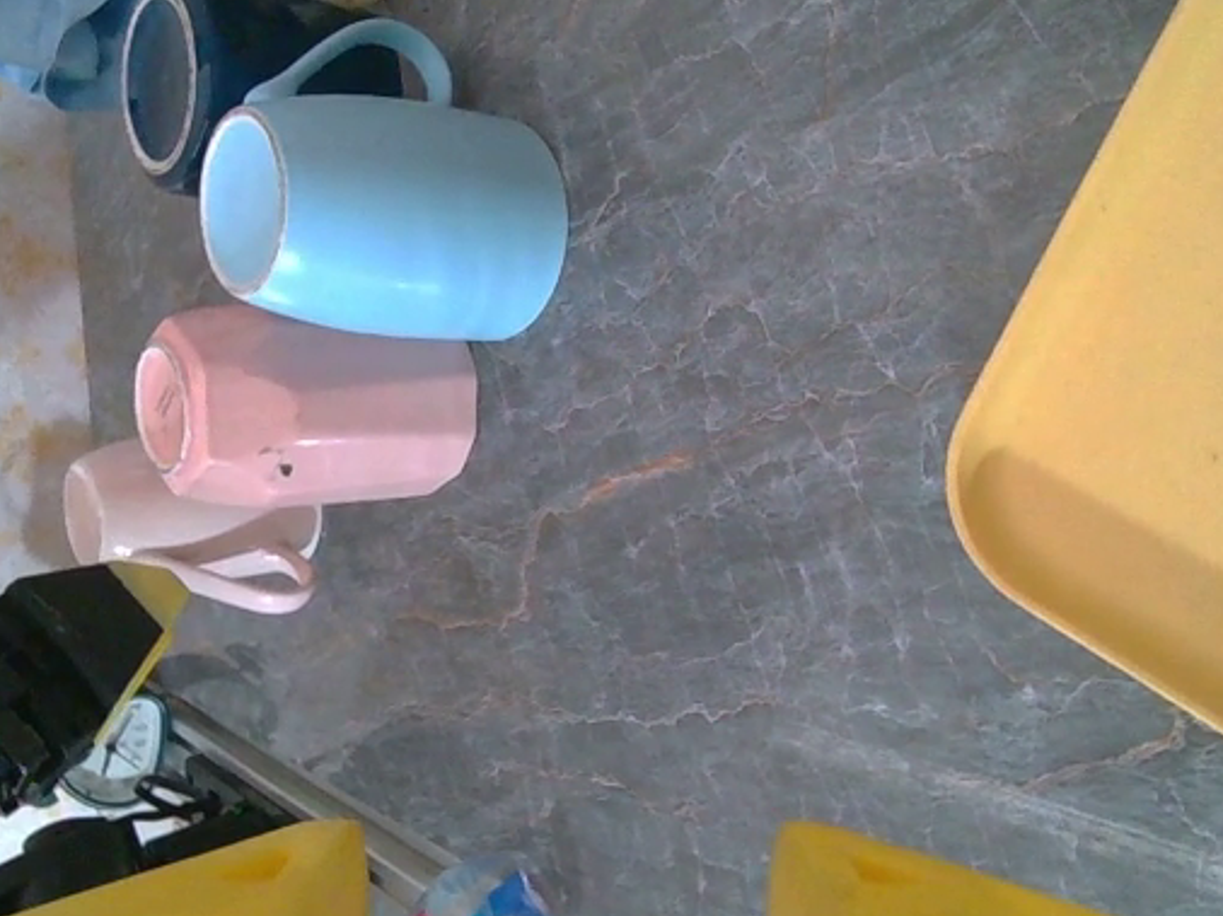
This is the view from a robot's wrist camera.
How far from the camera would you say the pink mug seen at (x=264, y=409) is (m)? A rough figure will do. 0.32
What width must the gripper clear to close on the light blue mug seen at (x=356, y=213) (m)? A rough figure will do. 0.12
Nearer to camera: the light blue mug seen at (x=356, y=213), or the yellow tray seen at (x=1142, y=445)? yellow tray
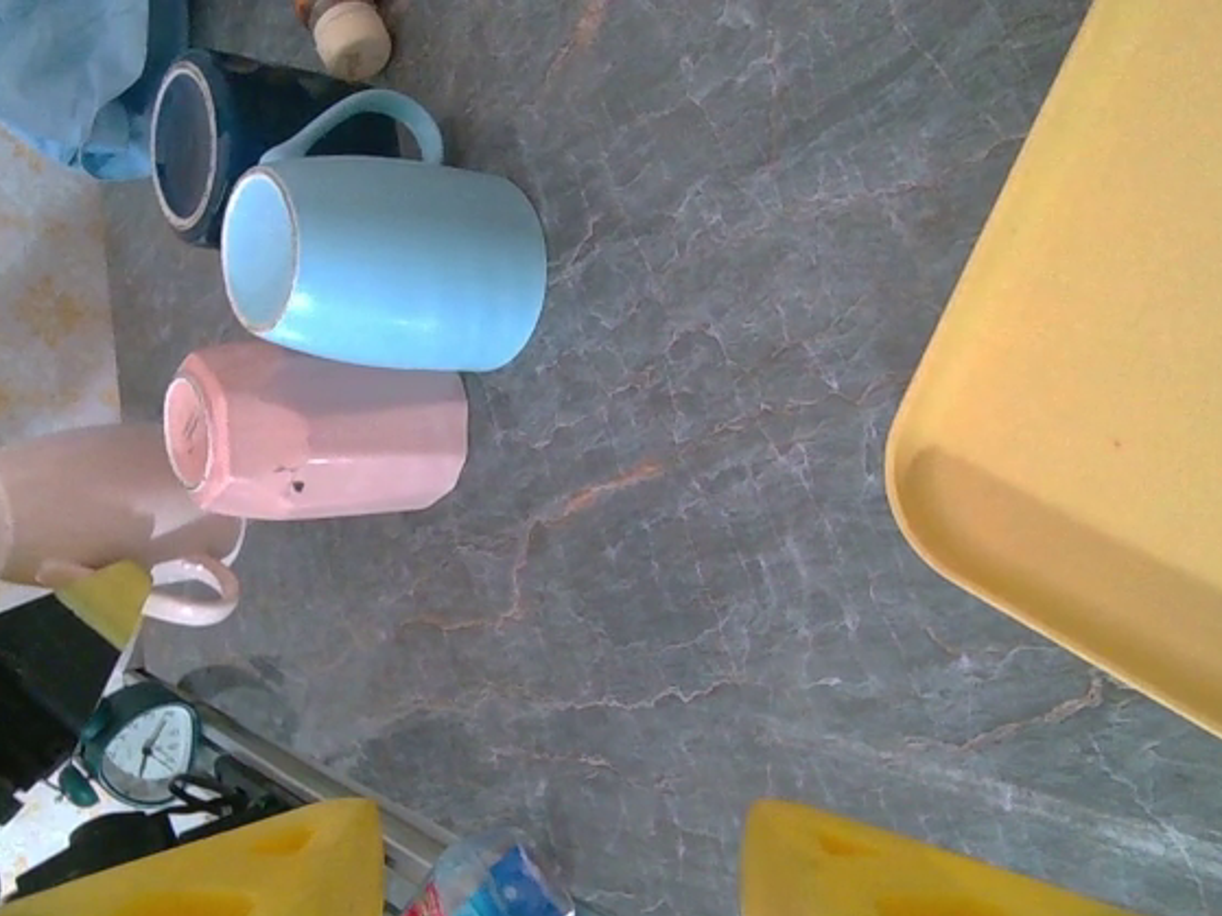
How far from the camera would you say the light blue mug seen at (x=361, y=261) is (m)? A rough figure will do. 0.29
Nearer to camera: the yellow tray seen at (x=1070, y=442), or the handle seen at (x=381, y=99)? yellow tray
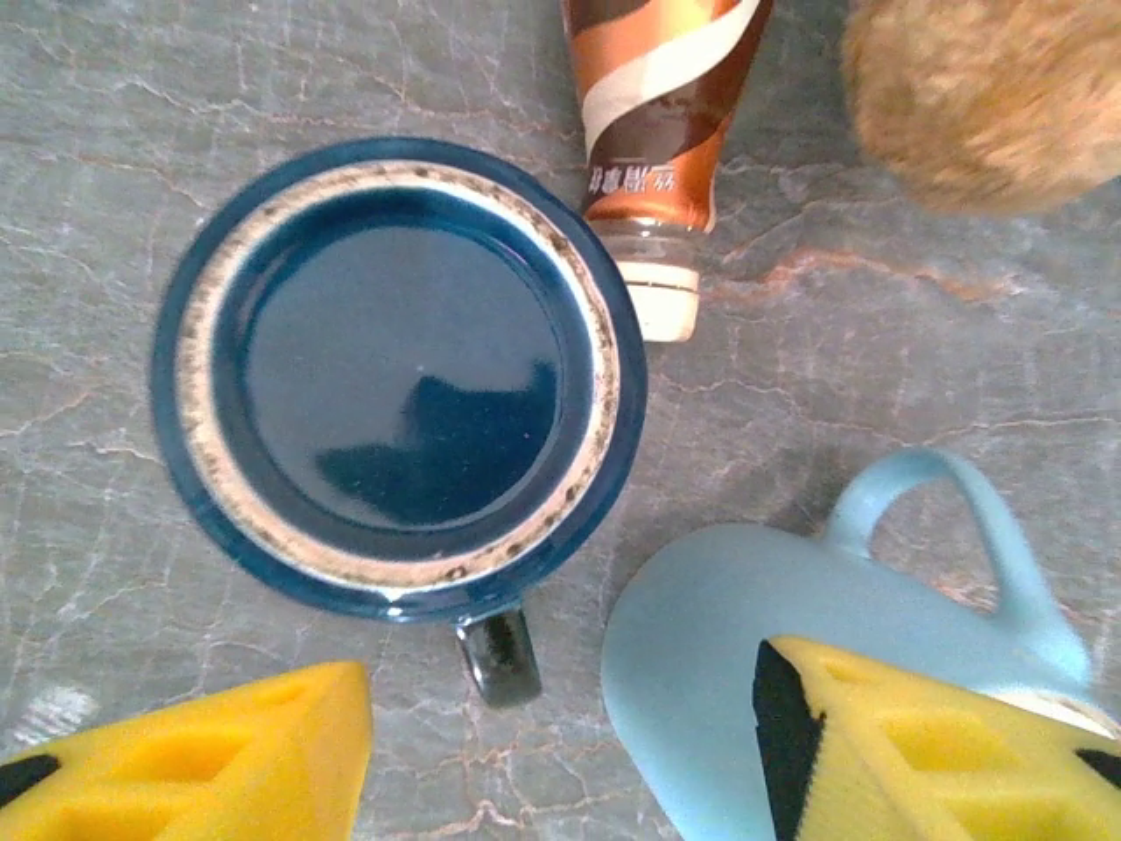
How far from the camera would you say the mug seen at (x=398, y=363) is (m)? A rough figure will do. 0.11
